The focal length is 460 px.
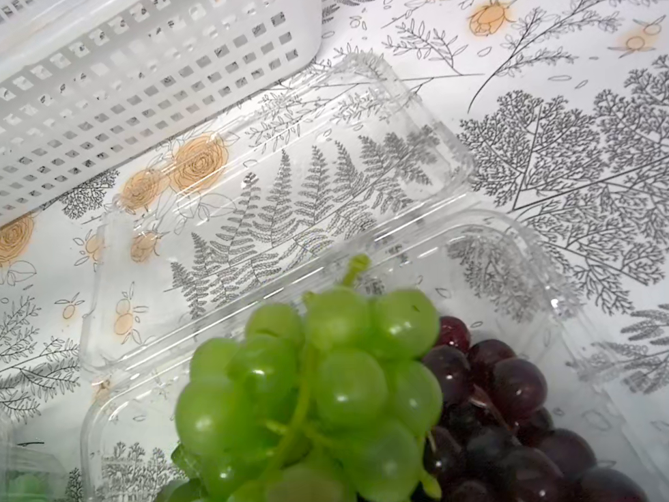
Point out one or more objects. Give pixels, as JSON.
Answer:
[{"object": "open clear container", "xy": [526, 267]}]

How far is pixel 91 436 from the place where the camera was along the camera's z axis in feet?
0.705

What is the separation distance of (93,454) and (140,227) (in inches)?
4.76

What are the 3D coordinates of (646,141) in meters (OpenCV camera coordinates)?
(0.127, -0.041, 0.214)

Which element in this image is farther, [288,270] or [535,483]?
[288,270]

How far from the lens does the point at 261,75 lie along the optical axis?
26.2 cm

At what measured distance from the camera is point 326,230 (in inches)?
9.16

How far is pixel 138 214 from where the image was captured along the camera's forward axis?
26.8cm

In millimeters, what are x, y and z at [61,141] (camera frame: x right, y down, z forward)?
(-152, -56, 240)

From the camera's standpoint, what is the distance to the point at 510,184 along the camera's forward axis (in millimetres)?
220

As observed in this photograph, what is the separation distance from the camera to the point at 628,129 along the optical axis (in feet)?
0.715

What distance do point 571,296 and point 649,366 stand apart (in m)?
0.033

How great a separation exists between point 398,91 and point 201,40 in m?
0.105

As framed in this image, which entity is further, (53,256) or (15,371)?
(53,256)

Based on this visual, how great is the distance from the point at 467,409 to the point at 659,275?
0.093 m

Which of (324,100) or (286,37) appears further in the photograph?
(324,100)

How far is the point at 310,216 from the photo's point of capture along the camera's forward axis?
23.8 cm

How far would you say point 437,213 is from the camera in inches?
8.75
